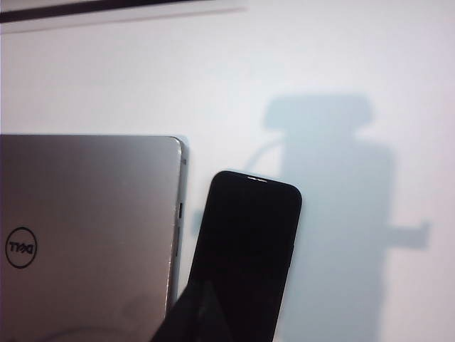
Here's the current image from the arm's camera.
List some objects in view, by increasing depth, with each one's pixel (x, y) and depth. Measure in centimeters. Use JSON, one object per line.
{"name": "black smartphone", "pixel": [244, 245], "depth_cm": 26.6}
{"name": "silver Dell laptop", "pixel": [90, 225], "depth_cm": 29.9}

